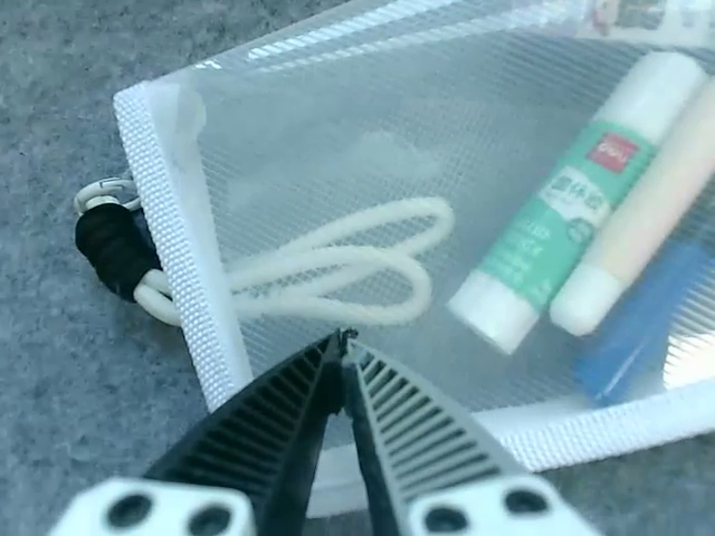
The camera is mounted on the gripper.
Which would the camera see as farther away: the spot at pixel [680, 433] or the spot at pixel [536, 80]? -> The spot at pixel [536, 80].
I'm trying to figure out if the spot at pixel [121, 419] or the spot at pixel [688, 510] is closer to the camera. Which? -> The spot at pixel [688, 510].
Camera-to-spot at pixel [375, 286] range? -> Approximately 14.0 cm.
